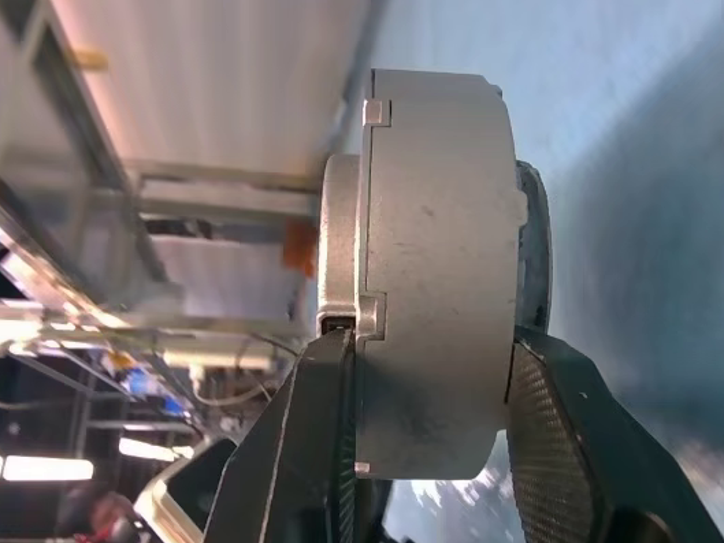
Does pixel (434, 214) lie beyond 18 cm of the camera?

no

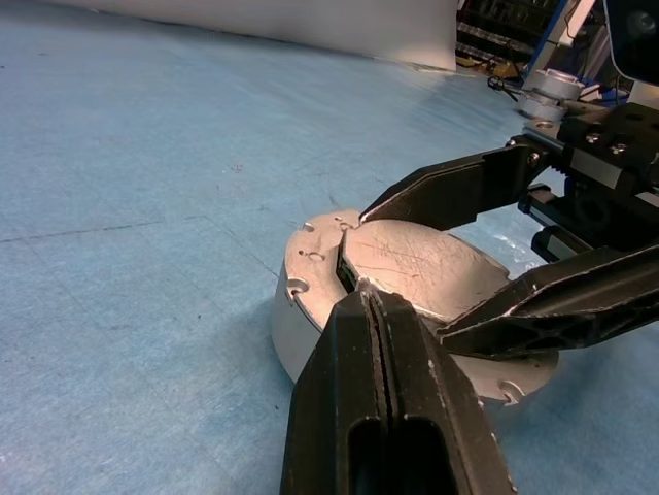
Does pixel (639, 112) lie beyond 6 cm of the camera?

yes

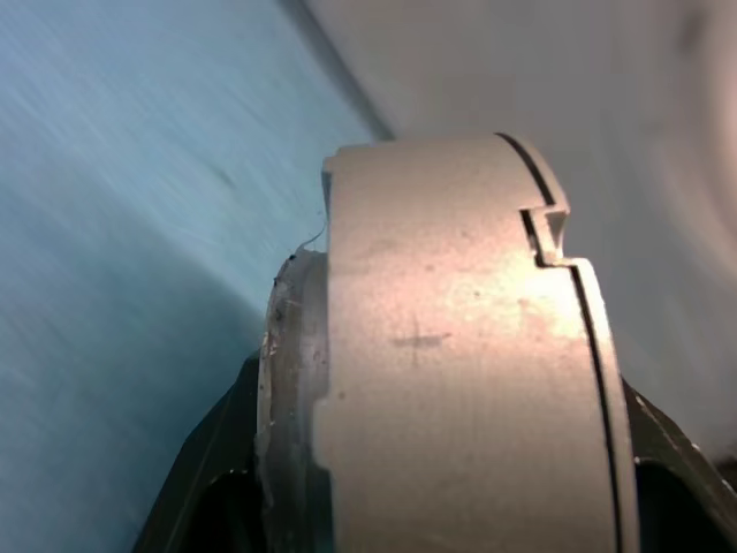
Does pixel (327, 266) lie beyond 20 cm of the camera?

no

